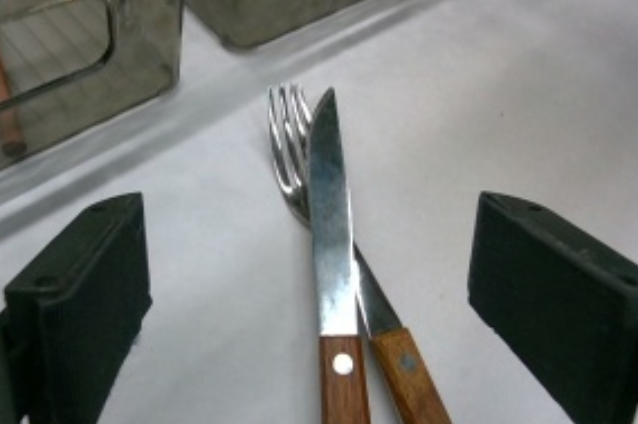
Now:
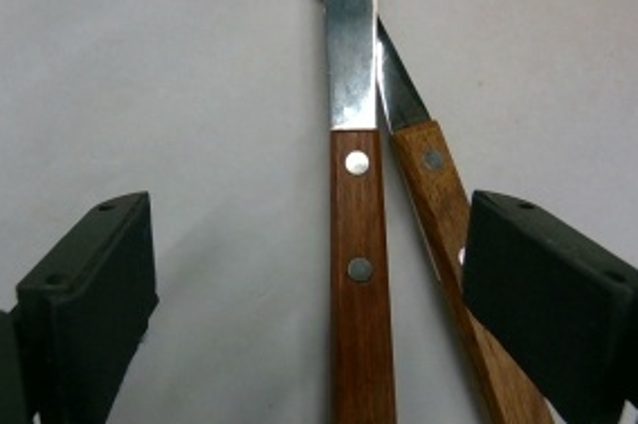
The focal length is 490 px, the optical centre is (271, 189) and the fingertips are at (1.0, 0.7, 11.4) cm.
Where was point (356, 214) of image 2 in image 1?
[344, 411]
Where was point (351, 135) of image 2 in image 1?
[337, 341]
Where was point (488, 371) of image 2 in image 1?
out of view
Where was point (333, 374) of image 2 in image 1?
out of view
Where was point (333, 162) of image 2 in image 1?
[322, 363]
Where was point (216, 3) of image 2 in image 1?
[225, 230]
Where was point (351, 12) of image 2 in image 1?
[333, 239]
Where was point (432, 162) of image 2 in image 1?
[407, 364]
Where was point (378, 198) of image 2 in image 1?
[363, 396]
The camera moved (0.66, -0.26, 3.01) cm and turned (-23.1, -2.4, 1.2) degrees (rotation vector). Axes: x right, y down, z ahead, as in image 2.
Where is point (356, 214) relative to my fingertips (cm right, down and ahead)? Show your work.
In image 1: (344, 411)
Lens distortion: small, but the shift is too small to rely on once the turn is undone
Depth: about 12.5 cm
Right of the camera = (x - centre x) * depth / focal length = (356 - 271) * 12.5 / 490 = 2.2 cm
Down from the camera = (y - centre y) * depth / focal length = (214 - 189) * 12.5 / 490 = 0.6 cm
From the fingertips = (right, down, depth) - fingertips = (2.2, 0.6, 12.5) - (1.0, 0.7, 11.4) = (1.2, -0.1, 1.1) cm
Would the fingertips close on that exact spot? maybe
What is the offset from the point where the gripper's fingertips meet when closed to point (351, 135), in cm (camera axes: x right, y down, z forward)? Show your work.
In image 1: (337, 341)
Lens distortion: small
Without the rotation = (337, 341) rotated by (23.1, 2.4, -1.2) degrees = (356, 137)
Shift in x = 356 - 351 = 5 px, too small to triangulate
Depth: about 12.9 cm
Right of the camera = (x - centre x) * depth / focal length = (351 - 271) * 12.9 / 490 = 2.1 cm
Down from the camera = (y - centre y) * depth / focal length = (135 - 189) * 12.9 / 490 = -1.4 cm
From the fingertips = (right, down, depth) - fingertips = (2.1, -1.4, 12.9) - (1.0, 0.7, 11.4) = (1.1, -2.1, 1.5) cm
Would the fingertips close on that exact spot? no
